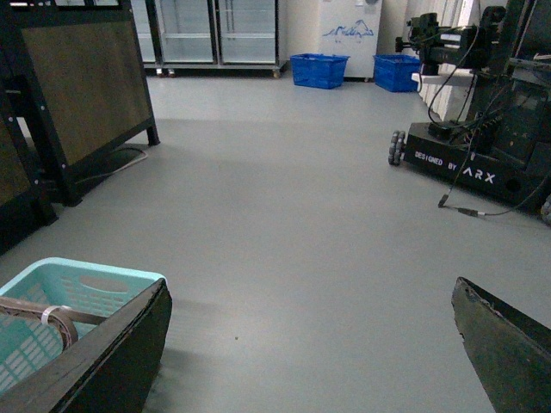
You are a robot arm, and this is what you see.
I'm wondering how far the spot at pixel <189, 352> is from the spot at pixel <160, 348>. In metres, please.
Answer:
~0.705 m
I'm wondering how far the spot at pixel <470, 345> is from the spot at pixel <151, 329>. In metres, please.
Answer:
~0.083 m
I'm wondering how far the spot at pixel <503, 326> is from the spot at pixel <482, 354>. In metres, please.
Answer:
~0.011 m
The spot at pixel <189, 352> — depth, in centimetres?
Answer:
72.7 cm or so.
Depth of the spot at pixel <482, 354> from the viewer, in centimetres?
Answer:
The spot at pixel <482, 354> sits about 8.5 cm away.
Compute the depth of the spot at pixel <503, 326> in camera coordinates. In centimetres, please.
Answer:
It's roughly 7.9 cm from the lens.
